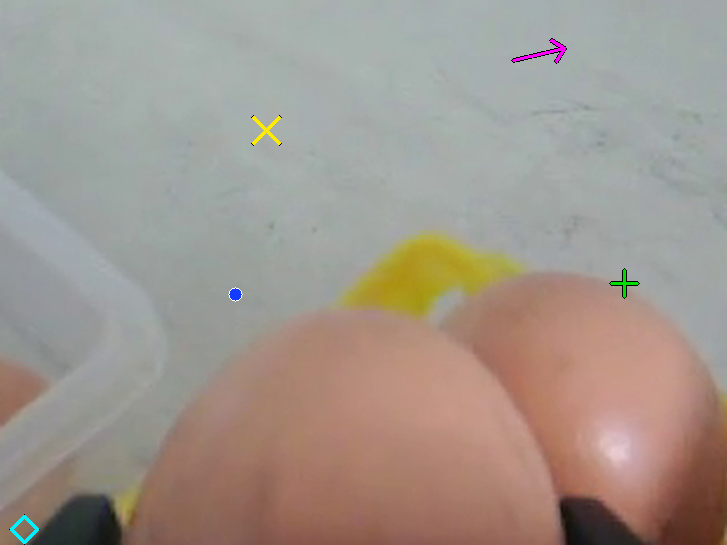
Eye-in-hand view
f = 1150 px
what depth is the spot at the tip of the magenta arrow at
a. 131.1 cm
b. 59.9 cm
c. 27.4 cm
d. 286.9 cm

c

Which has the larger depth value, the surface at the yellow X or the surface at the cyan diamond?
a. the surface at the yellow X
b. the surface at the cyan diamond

a

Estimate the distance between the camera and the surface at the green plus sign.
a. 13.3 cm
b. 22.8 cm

b

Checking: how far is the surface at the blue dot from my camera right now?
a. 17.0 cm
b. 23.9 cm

b

